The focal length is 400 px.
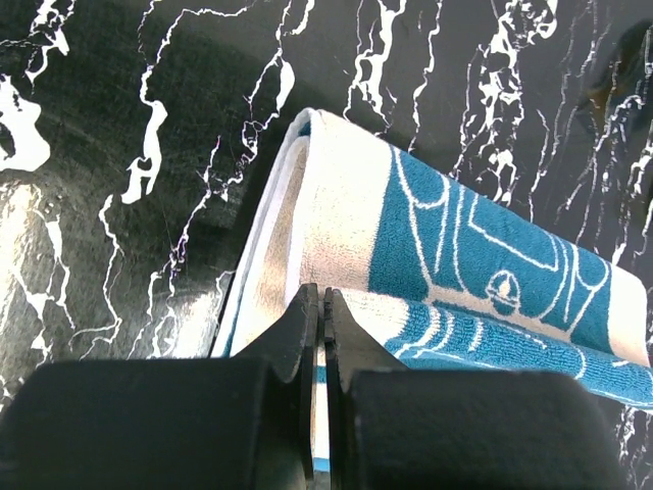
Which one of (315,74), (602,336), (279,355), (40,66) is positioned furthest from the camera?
(602,336)

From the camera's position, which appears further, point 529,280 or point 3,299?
point 529,280

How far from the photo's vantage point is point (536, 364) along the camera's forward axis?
20.0 cm

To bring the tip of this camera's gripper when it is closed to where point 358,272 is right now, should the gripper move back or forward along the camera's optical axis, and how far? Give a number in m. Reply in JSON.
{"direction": "forward", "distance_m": 0.048}

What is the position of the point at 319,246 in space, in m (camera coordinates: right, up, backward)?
(-0.004, 0.001, -0.185)

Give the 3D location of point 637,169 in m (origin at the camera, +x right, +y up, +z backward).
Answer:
(0.304, 0.078, -0.387)

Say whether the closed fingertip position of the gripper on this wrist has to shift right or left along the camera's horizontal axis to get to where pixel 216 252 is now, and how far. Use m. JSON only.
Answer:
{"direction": "left", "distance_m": 0.059}

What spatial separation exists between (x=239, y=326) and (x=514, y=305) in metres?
0.182

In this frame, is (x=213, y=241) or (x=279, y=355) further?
(x=213, y=241)

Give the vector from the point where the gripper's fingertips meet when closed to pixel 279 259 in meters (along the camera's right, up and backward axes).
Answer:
(-0.024, 0.013, -0.061)

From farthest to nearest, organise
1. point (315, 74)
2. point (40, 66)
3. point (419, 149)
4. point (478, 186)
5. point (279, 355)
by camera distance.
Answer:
point (478, 186)
point (419, 149)
point (315, 74)
point (40, 66)
point (279, 355)

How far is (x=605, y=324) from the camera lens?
32.3cm

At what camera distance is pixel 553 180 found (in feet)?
1.095

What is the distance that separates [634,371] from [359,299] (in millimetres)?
204

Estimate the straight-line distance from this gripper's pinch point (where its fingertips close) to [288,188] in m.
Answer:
0.074

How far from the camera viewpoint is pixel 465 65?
27.6cm

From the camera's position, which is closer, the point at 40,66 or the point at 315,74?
the point at 40,66

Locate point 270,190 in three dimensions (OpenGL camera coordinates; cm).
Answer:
(-3.2, 3.2, -22.0)

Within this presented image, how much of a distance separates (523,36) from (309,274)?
260 mm

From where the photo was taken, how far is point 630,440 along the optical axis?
0.457 meters

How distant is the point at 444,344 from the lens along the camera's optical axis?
0.178 meters

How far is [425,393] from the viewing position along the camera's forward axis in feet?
0.106

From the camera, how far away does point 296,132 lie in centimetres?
21.1

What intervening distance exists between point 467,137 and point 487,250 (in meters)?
0.089

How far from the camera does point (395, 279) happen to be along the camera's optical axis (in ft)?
0.698

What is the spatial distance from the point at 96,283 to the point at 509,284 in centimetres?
24.5

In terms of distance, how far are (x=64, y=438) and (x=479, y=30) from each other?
0.324m
